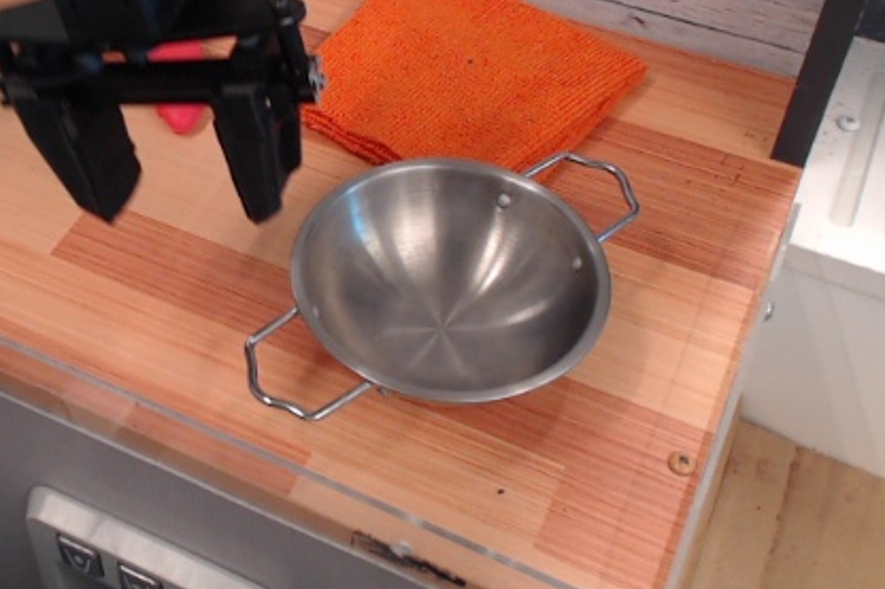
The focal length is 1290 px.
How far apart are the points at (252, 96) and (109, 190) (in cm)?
7.6
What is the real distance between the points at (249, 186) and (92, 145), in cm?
5.5
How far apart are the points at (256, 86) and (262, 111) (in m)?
0.008
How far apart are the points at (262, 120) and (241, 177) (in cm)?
2.3
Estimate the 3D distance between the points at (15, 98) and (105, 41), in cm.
4.0
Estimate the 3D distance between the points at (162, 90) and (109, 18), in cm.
3.0
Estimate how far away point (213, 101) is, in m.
0.35
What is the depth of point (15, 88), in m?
0.37
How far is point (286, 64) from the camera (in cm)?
34.6
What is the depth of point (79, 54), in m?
0.38
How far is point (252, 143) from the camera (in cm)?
35.2
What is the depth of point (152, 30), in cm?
34.3
